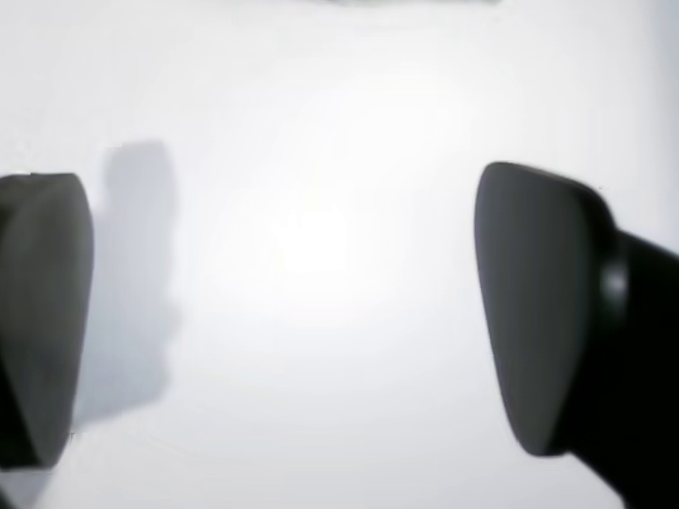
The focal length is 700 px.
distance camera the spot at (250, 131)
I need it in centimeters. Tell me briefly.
Estimated at 25.2 cm.
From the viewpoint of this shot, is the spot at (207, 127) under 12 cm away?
no
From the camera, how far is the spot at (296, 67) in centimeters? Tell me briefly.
26.4 cm from the camera.
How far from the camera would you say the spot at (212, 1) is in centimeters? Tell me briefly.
Maybe 23.0 cm.
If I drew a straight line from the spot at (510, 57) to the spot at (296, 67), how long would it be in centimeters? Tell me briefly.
Around 15.6 cm.
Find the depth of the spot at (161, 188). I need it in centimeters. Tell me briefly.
The depth is 22.8 cm.
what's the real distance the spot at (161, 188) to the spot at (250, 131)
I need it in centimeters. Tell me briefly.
About 4.3 cm, straight-line.
